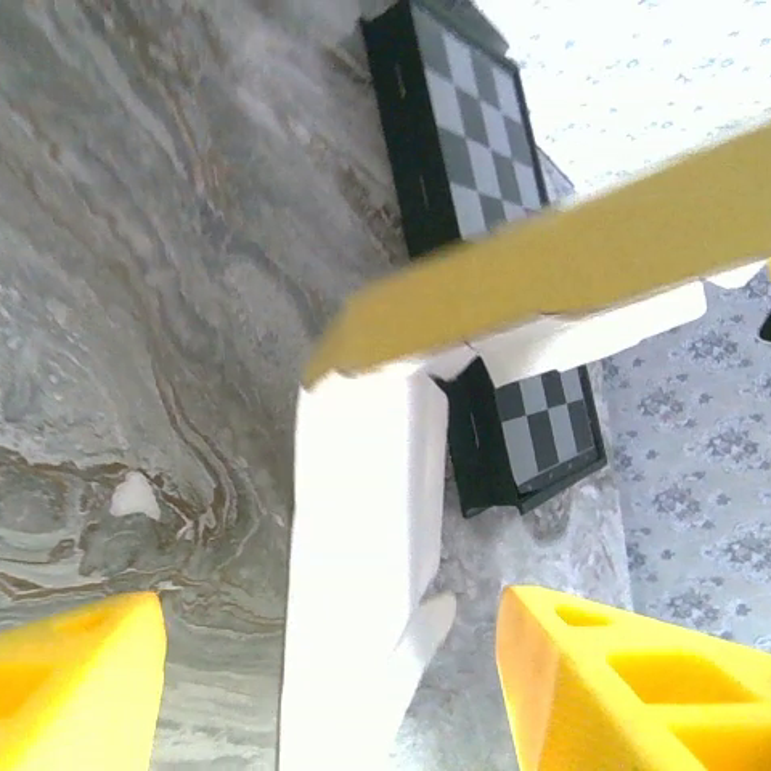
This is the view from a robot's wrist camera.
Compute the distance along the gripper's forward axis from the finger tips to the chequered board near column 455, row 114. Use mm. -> 407mm.
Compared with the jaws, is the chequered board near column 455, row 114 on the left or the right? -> Right.
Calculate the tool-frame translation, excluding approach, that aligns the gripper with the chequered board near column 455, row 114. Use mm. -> 89mm to the right, 54mm up.
